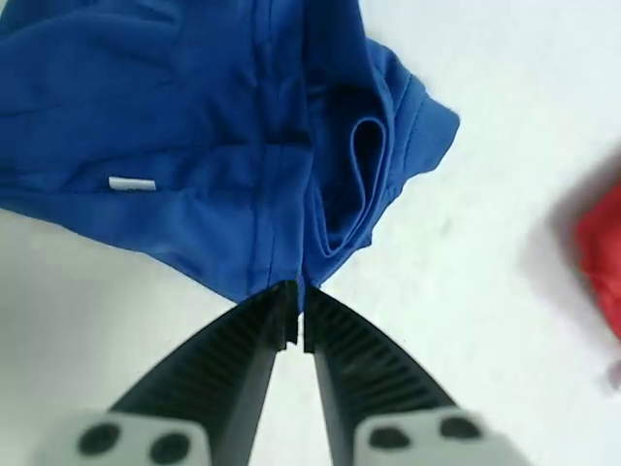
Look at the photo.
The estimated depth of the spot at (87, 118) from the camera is 15.4 cm.
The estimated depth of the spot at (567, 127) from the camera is 19.1 cm.
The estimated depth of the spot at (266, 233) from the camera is 17.0 cm.
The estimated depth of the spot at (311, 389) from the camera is 21.3 cm.
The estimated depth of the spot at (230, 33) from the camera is 15.3 cm.
